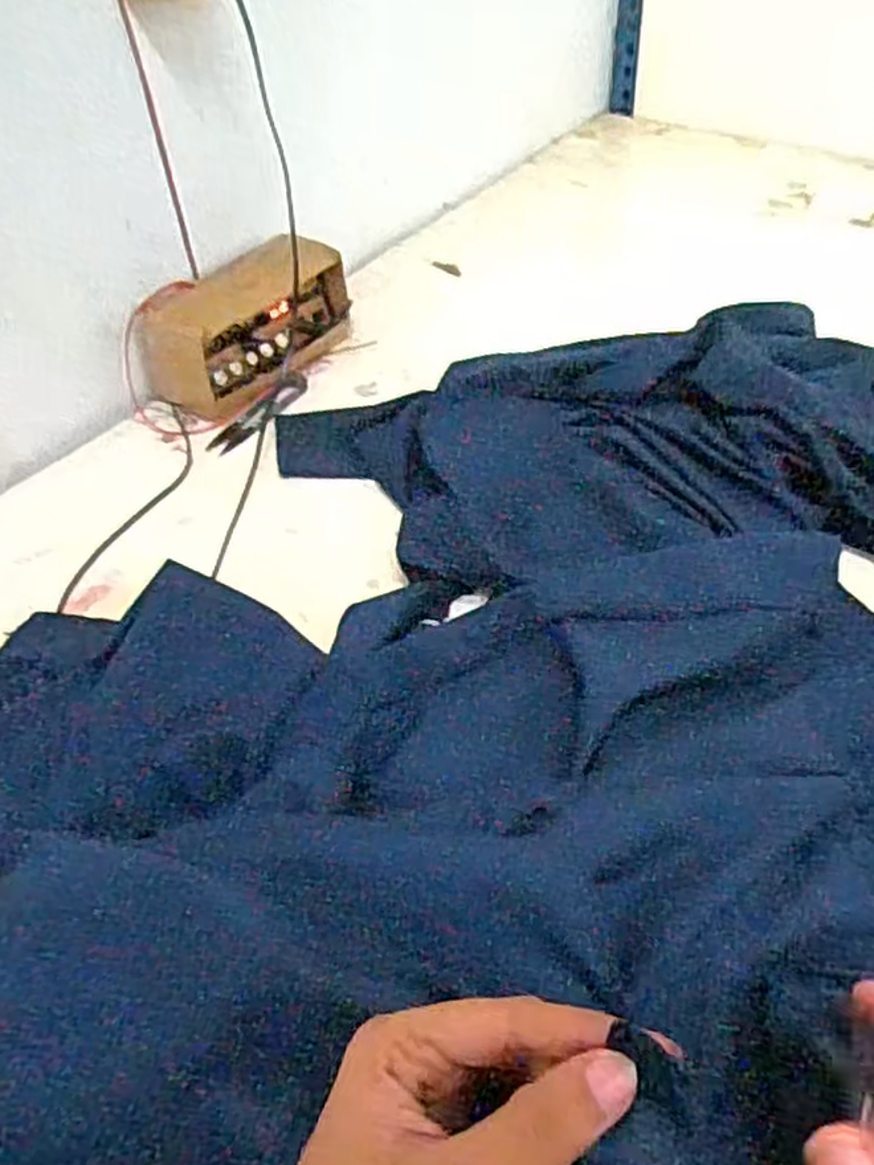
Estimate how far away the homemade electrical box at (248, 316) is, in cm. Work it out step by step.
Endpoints: (144, 379), (347, 287)
Physical size ≈ 19.3 cm
Size in the image = √((347 - 144)² + (379 - 287)²) = 223 px
Focal length ≈ 850 px
Distance from the camera = focal length × physical size / size in the image = 850 × 19.3 / 223 = 73.6 cm
